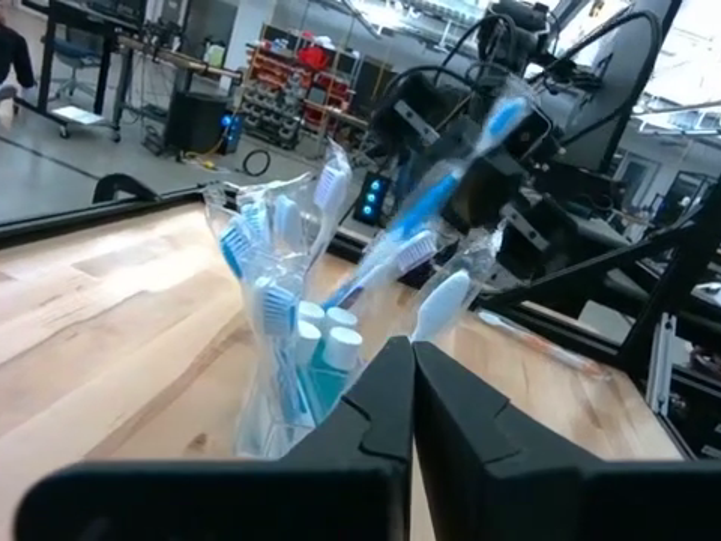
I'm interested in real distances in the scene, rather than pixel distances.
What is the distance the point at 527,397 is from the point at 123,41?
4564mm

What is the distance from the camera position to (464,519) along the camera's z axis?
0.067 meters

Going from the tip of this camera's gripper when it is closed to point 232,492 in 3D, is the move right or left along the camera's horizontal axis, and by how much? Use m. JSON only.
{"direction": "left", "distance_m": 0.021}

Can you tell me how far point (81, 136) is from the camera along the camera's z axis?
3.775 meters

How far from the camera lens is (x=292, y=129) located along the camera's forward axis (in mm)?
4337

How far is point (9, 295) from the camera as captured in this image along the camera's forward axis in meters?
0.374

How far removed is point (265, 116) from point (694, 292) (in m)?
4.059

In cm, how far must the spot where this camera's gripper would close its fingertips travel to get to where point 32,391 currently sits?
28.8

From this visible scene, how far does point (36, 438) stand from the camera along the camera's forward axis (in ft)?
0.879

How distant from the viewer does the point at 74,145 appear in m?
3.551

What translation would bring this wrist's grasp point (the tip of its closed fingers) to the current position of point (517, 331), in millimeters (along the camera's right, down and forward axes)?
(165, 48, 434)

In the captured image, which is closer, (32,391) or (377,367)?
(377,367)

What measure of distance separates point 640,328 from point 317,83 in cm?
403.5

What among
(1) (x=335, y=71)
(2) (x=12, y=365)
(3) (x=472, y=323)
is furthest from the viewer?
(1) (x=335, y=71)

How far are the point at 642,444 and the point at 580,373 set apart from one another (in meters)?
0.096

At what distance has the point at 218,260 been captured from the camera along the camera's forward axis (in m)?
0.518

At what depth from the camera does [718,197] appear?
0.634 meters

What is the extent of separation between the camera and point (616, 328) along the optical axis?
634 mm

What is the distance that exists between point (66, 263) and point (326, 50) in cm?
423.7

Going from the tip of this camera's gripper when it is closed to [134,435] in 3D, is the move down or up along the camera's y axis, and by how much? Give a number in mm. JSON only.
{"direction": "down", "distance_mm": 77}

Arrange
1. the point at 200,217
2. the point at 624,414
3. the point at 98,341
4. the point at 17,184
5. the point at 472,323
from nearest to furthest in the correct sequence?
the point at 98,341 < the point at 624,414 < the point at 472,323 < the point at 200,217 < the point at 17,184

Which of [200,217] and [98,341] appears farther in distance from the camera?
[200,217]

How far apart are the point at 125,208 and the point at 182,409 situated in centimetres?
34.4

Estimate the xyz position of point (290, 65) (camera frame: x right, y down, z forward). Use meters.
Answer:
(-0.600, -1.763, 4.198)

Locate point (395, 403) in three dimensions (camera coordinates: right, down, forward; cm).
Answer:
(0.5, 2.0, 7.4)

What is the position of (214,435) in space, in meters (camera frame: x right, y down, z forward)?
(-0.091, 0.102, 0.301)
